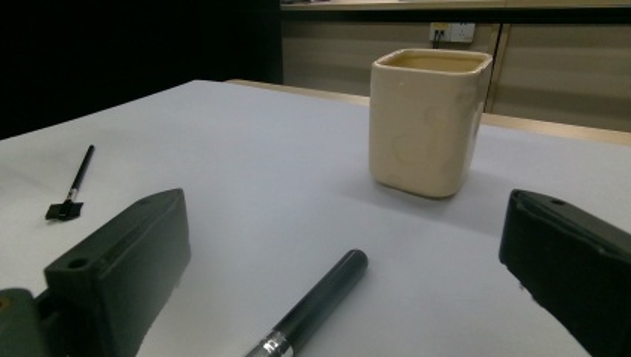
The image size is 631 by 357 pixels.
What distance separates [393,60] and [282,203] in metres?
0.16

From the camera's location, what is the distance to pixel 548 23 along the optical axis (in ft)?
2.89

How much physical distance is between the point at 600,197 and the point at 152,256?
0.34 metres

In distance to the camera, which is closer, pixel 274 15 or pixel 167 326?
pixel 167 326

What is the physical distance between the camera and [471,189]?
11.39 inches

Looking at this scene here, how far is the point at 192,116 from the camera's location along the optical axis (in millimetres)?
497

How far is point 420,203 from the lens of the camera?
27.6 centimetres

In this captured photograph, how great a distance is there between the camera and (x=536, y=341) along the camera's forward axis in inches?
6.60

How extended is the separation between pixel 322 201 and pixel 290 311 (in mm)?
123

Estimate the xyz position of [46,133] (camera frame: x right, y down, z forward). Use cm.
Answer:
(-39.4, -6.6, 47.1)

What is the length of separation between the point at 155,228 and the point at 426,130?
0.22 m

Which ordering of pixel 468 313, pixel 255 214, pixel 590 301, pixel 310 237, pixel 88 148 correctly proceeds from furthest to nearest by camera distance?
1. pixel 88 148
2. pixel 255 214
3. pixel 310 237
4. pixel 468 313
5. pixel 590 301

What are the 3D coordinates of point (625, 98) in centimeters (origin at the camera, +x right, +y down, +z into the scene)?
(110.4, -28.0, 114.3)

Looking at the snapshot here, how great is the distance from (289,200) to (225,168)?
3.80 inches

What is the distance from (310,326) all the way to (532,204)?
0.436 ft

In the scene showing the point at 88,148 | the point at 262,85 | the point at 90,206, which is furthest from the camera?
the point at 262,85

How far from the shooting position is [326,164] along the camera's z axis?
34.3 centimetres

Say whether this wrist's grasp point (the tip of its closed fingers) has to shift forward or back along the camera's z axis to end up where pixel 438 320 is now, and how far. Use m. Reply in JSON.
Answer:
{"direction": "forward", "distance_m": 0.069}

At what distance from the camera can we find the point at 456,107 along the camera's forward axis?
0.23 m

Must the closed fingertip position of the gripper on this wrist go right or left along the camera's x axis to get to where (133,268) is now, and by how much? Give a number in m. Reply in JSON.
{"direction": "left", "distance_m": 0.045}

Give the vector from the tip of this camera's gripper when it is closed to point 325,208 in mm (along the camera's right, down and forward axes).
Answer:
(0, 20, 165)

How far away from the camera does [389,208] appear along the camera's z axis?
272mm

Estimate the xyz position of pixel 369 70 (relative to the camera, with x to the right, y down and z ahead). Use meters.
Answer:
(0.270, -0.527, 1.589)

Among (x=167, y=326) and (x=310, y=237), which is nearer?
(x=167, y=326)

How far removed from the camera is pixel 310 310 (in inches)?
6.95

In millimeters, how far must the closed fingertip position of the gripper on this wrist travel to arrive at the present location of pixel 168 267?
58
